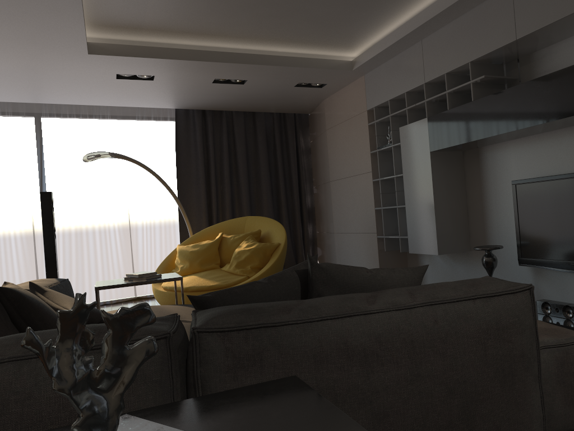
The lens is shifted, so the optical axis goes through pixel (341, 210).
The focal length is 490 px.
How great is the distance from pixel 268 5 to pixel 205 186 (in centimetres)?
329

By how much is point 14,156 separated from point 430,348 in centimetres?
629

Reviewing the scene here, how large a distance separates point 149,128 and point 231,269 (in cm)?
304

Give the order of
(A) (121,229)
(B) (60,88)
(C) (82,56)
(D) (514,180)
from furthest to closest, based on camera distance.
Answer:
(A) (121,229)
(B) (60,88)
(C) (82,56)
(D) (514,180)

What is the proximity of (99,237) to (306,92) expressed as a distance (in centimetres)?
330

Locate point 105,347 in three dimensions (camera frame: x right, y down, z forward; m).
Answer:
(-0.39, 0.23, 0.81)

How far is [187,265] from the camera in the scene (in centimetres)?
516

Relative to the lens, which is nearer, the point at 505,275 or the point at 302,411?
the point at 302,411

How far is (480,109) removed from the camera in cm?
394

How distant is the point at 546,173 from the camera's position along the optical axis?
3.86 meters

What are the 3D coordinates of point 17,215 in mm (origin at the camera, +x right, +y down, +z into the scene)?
(-3939, 56, 6003)

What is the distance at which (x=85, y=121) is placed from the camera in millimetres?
6379

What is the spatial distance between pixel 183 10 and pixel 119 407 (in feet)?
12.6

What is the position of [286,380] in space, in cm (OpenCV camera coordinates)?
(-13, 40, 116)

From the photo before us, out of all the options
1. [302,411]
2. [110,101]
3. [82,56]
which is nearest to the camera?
[302,411]

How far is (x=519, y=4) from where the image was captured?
3.50 m

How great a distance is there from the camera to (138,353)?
858 millimetres

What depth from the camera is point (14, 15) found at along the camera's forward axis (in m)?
3.44

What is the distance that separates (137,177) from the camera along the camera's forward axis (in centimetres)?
671

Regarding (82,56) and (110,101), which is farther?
(110,101)

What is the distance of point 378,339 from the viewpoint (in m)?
1.38

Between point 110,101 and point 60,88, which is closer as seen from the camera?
point 60,88

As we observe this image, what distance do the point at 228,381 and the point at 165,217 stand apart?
237 inches
